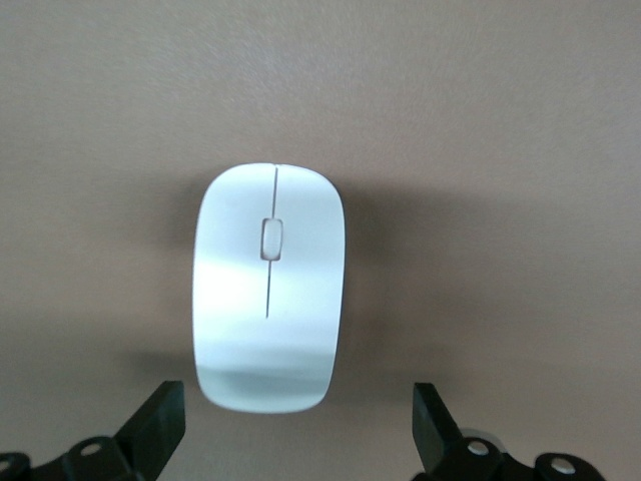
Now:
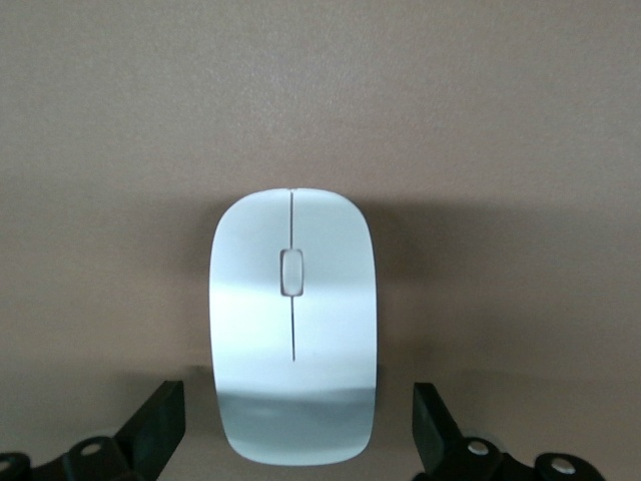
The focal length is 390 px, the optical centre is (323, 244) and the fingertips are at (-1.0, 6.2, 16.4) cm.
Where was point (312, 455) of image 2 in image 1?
[274, 404]
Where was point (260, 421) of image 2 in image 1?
[231, 375]
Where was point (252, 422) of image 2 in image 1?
[224, 377]
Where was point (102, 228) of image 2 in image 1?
[92, 185]
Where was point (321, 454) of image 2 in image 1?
[281, 404]
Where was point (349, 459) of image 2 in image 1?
[306, 409]
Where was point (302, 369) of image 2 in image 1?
[273, 325]
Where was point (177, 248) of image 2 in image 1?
[165, 209]
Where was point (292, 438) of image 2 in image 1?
[258, 389]
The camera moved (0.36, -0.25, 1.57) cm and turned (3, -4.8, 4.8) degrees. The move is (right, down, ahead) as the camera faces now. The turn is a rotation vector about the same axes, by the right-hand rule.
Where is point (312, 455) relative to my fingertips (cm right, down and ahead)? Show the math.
Match in image 1: (274, 404)
Lens distortion: small
Without the rotation = (274, 404) rotated by (-3, 4.8, -4.8) degrees = (321, 430)
Parallax in y = 430 - 455 = -25 px
Pixels from centre = 430 - 244 = 186 px
Depth = (focal length * move down - pixels from centre * move ahead) / parallax = (390 * (-0.25) - 186 * 1.57) / (-25) = (-97.5 - 292.02) / (-25) = -389.52 / (-25) = 15.6 cm
Right of the camera = (x - centre x) * depth / focal length = (312 - 323) * 15.6 / 390 = -0.4 cm
Down from the camera = (y - centre y) * depth / focal length = (455 - 244) * 15.6 / 390 = 8.4 cm
From the fingertips = (right, down, depth) - fingertips = (-0.4, 8.4, 15.6) - (-1.0, 6.2, 16.4) = (0.6, 2.2, -0.8) cm
Between the fingers? no
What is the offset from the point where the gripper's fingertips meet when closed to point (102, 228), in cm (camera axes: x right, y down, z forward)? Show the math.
Match in image 1: (92, 185)
Lens distortion: small
Without the rotation = (92, 185) rotated by (-3, 4.8, -4.8) degrees = (132, 225)
Parallax in x = 132 - 102 = 30 px
Pixels from centre = 132 - 323 = -191 px
Depth = (focal length * move right - pixels from centre * move ahead) / parallax = (390 * 0.36 - (-191) * 1.57) / 30 = (140.4 - (-299.87)) / 30 = 440.27 / 30 = 14.7 cm
Right of the camera = (x - centre x) * depth / focal length = (102 - 323) * 14.7 / 390 = -8.3 cm
Down from the camera = (y - centre y) * depth / focal length = (228 - 244) * 14.7 / 390 = -0.6 cm
From the fingertips = (right, down, depth) - fingertips = (-8.3, -0.6, 14.7) - (-1.0, 6.2, 16.4) = (-7.3, -6.8, -1.7) cm
Between the fingers? no
